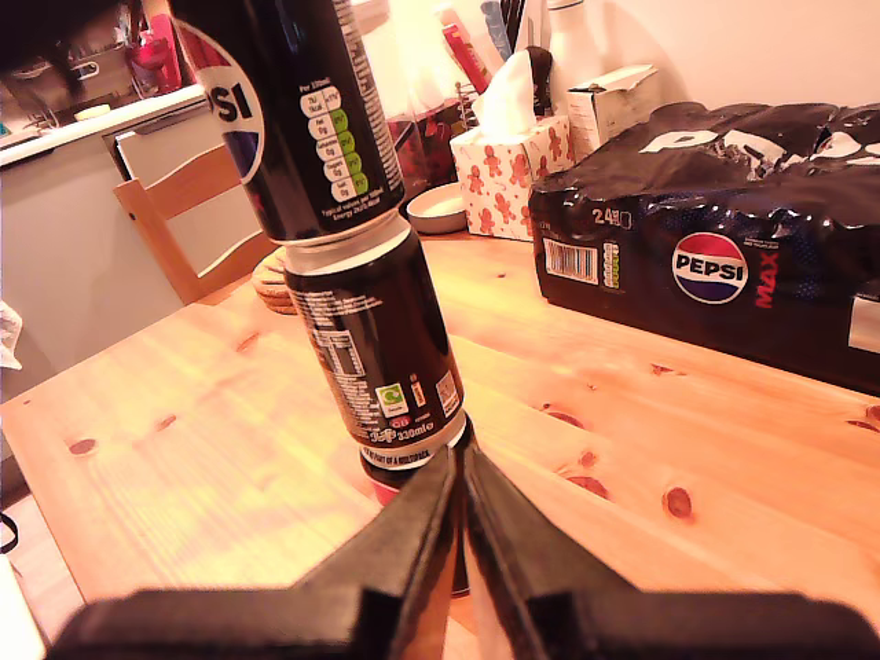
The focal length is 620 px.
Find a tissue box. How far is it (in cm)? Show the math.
Location: (497, 171)
Edges: (511, 141), (526, 240)
Size in pixels = √((526 - 511)² + (240 - 141)²) = 100 px
Real size ≈ 11.9 cm
Distance = focal length × real size / size in pixels = 620 × 11.9 / 100 = 73.8 cm
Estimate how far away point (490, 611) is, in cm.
9.6
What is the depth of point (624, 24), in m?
0.721
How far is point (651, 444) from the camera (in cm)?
42.9
